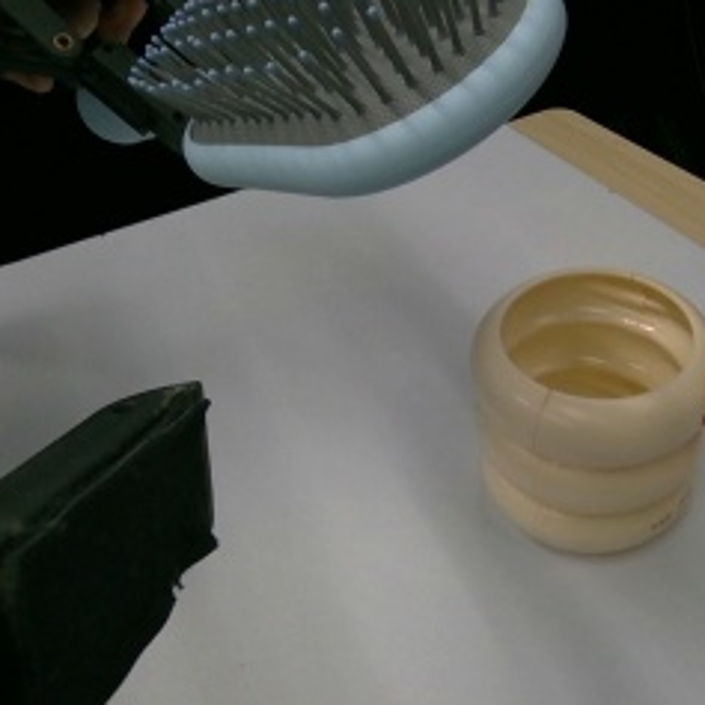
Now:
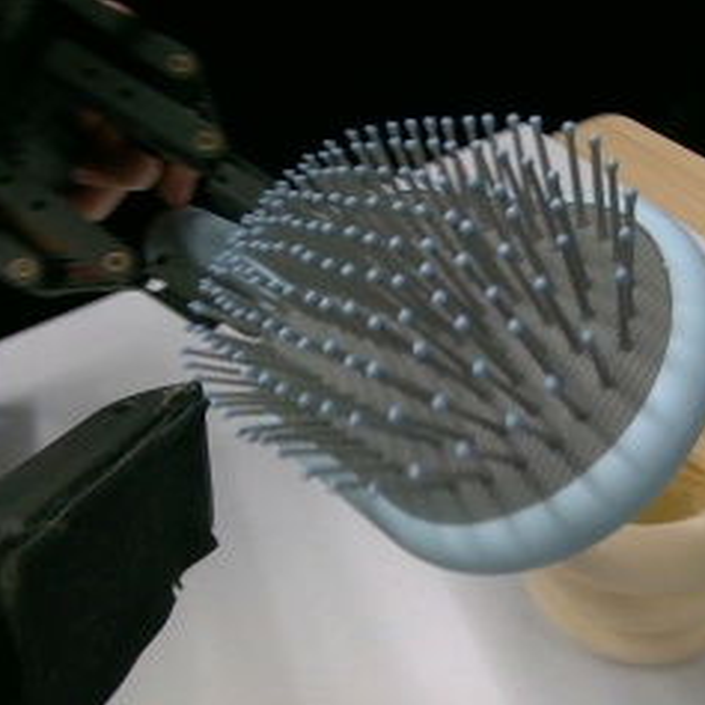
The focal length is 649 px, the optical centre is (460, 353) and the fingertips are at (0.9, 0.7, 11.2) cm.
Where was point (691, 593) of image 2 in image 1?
[637, 470]
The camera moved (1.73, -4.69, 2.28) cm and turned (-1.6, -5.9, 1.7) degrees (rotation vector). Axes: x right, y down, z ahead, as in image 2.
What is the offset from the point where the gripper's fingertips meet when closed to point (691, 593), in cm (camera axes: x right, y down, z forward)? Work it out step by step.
In image 1: (637, 470)
Lens distortion: small
Without the rotation = (637, 470) rotated by (1.6, 5.9, -1.7) degrees = (713, 449)
Disparity in y = 449 − 593 = -144 px
Pixels from centre = 449 − 353 = 96 px
Depth = (focal length × move down − pixels from centre × move ahead) / disparity = (649 × (-4.69) − 96 × 2.28) / (-144) = (-3043.81 − 218.88) / (-144) = -3262.69 / (-144) = 22.7 cm
Right of the camera = (x − centre x) × depth / focal length = (691 − 460) × 22.7 / 649 = 8.1 cm
Down from the camera = (y − centre y) × depth / focal length = (593 − 353) × 22.7 / 649 = 8.4 cm
Offset = (right, down, depth) − fingertips = (8.1, 8.4, 22.7) − (0.9, 0.7, 11.2) = (7.2, 7.7, 11.5) cm
Is that point where the fingertips would close? no
